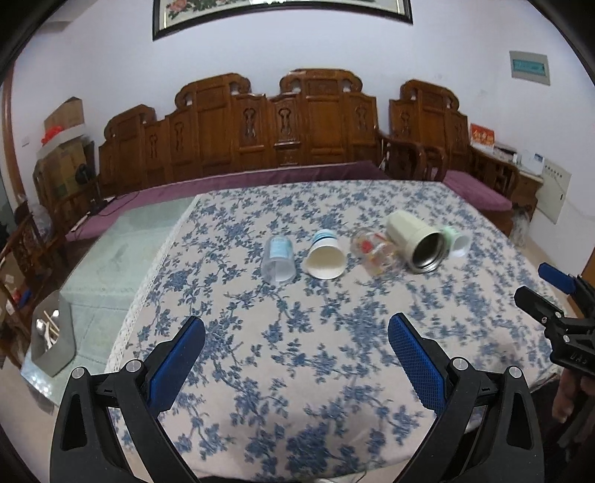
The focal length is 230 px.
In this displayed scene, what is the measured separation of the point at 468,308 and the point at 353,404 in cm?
27.1

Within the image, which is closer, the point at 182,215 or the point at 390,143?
the point at 182,215

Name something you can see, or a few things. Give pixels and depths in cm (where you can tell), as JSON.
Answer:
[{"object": "small white-green cup", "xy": [456, 242], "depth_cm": 41.3}, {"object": "bare glass strip", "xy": [123, 260]}, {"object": "white paper cup", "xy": [324, 255], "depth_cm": 38.9}, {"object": "cream steel-lined tumbler", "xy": [417, 242], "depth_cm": 36.2}, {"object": "clear plastic cup", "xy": [278, 256]}, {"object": "table", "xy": [335, 334], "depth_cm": 31.5}]

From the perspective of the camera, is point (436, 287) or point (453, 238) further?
point (453, 238)

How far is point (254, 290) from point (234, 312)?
0.058 m

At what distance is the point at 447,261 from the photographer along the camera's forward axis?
42.3cm

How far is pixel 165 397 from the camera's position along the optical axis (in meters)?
0.064

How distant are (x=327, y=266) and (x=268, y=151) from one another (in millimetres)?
1148

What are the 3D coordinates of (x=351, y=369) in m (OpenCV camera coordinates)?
(0.073, 0.155, 0.269)

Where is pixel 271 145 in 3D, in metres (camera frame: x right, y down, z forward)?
(-0.157, -0.666, 1.302)

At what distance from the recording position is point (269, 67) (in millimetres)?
1078

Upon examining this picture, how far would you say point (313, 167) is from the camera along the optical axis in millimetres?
1281

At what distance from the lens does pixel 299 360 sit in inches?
11.23

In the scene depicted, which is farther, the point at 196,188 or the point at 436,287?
the point at 196,188

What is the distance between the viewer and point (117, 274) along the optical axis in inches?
17.81

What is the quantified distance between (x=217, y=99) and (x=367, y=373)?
5.126 ft

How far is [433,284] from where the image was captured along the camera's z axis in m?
0.377

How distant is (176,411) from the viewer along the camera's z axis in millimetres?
217
